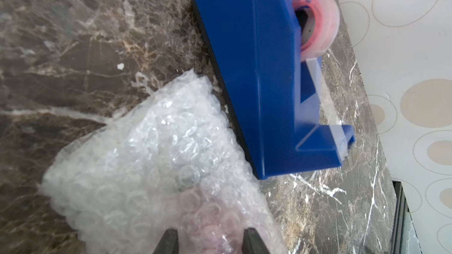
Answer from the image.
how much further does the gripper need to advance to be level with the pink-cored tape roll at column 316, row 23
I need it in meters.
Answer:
0.076
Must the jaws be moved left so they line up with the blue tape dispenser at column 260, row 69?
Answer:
no
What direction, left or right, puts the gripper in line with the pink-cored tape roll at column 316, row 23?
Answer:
right
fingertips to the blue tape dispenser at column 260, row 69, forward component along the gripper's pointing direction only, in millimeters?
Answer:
78
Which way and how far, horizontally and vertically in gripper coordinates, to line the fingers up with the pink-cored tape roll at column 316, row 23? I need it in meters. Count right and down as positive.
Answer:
0.066, -0.084
